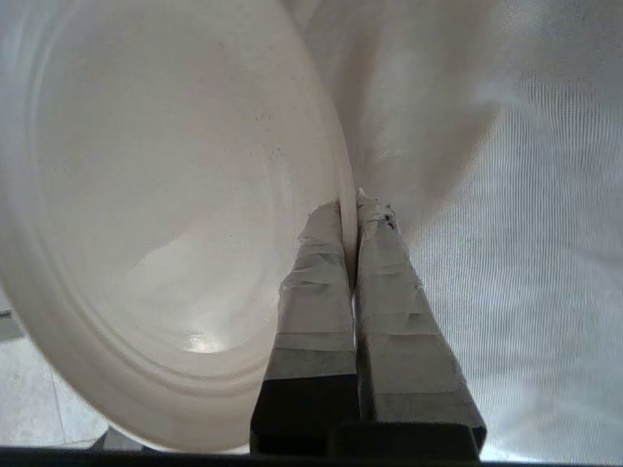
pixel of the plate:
(143, 214)
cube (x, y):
Can't see any cube
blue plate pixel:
No blue plate in view
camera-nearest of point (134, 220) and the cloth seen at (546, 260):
The cloth seen at (546, 260)
